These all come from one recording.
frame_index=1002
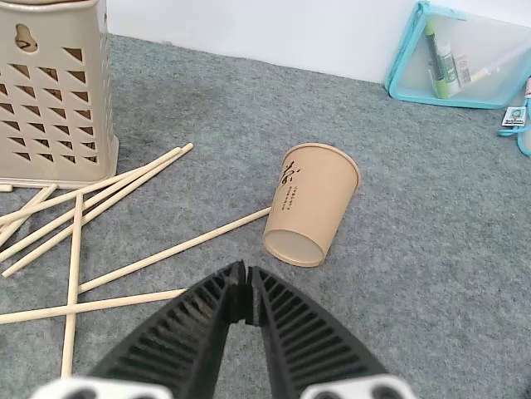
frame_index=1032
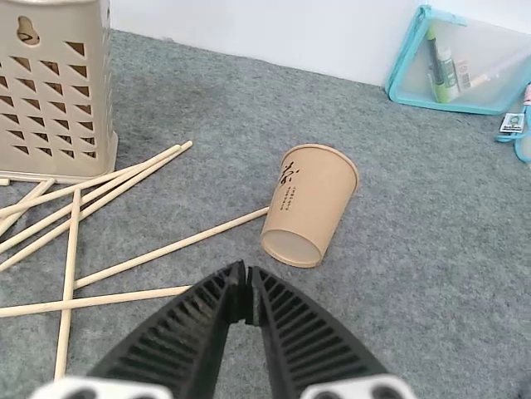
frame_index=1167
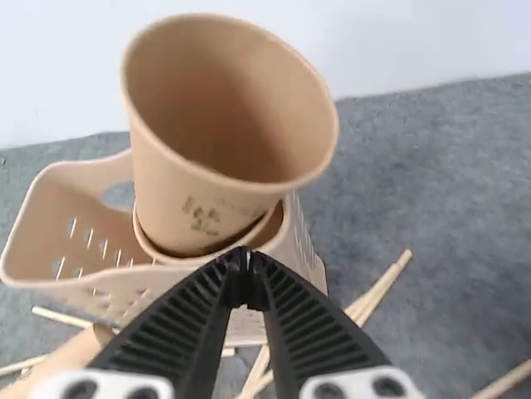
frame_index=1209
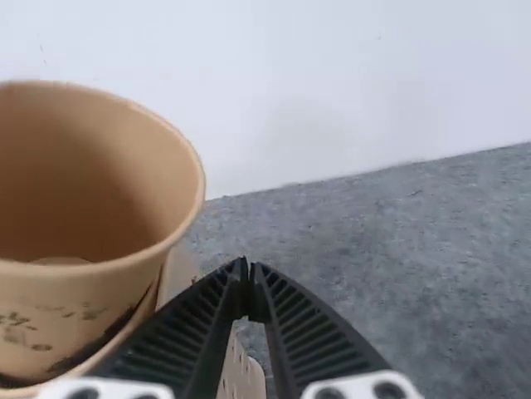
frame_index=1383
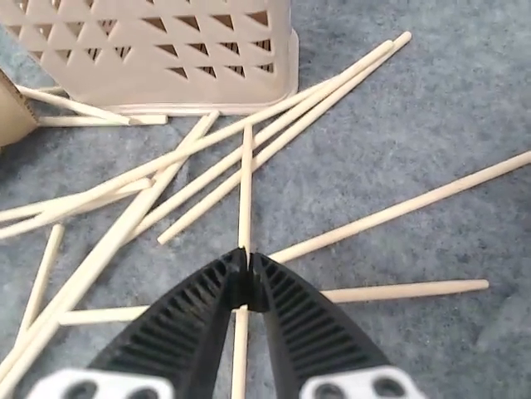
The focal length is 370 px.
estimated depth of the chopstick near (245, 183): 20 cm.
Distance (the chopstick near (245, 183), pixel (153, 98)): 8 cm.
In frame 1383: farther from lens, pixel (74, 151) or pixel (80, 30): Pixel (74, 151).
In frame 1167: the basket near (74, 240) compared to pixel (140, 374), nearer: Pixel (140, 374).
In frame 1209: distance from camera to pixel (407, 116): 38 cm.
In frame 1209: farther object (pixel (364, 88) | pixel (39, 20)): Pixel (364, 88).
